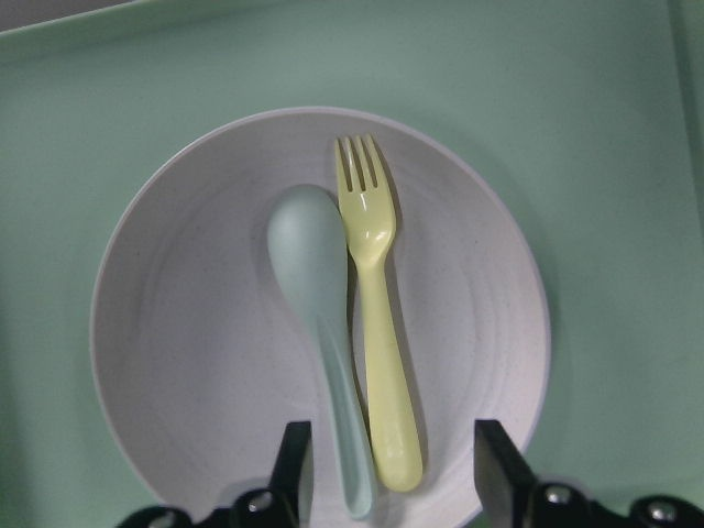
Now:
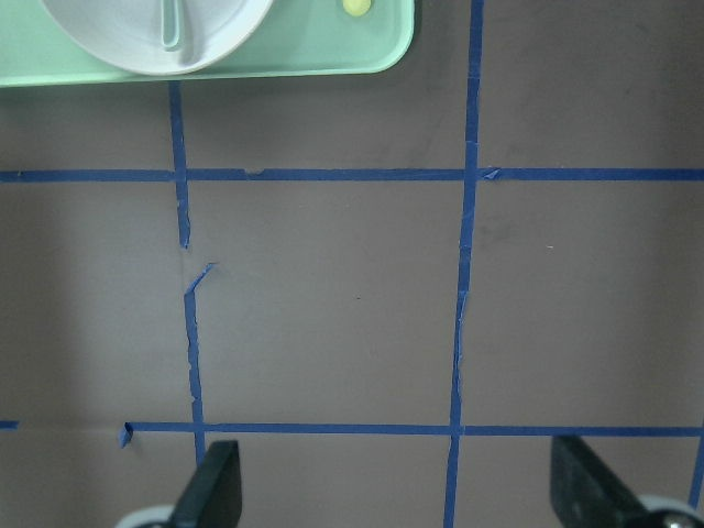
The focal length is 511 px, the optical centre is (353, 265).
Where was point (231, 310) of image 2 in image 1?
out of view
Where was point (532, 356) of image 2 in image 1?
out of view
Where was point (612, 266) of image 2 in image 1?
out of view
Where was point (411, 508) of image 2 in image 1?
out of view
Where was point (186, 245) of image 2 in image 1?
out of view
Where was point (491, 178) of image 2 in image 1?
out of view
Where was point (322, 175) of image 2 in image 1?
out of view
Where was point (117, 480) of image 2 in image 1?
out of view
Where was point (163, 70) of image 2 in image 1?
out of view
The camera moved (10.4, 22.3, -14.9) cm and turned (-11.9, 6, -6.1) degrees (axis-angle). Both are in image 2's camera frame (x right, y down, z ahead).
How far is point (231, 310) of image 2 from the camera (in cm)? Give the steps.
In image 1: out of view, so can't triangulate
Estimated depth: about 45.8 cm
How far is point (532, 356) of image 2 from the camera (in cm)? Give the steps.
In image 1: out of view, so can't triangulate
Estimated depth: about 46.4 cm
